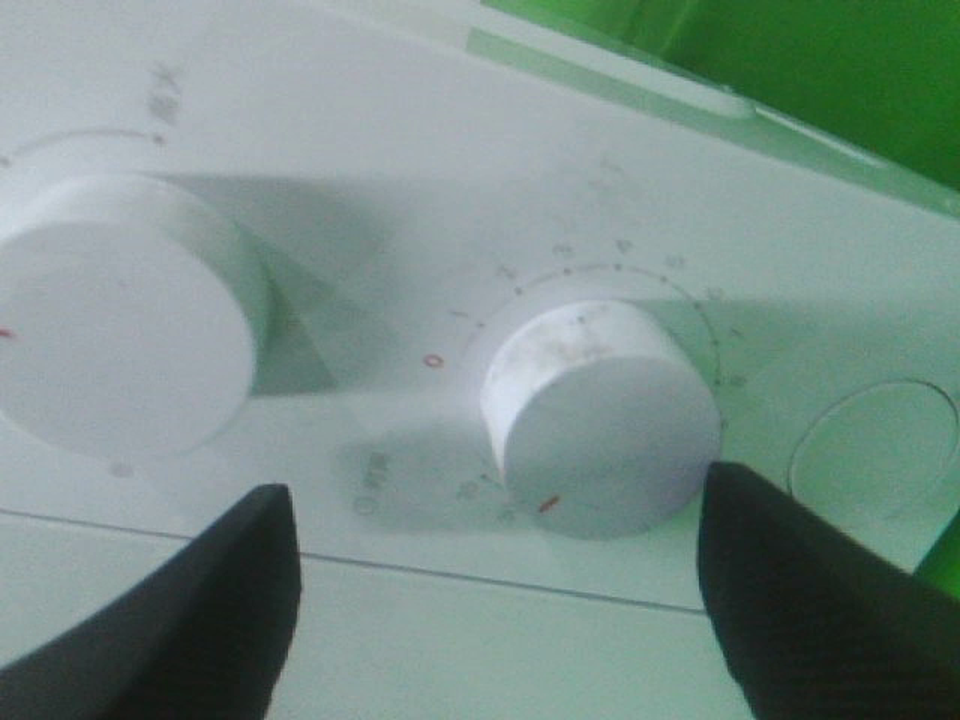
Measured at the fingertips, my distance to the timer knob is 26 mm.
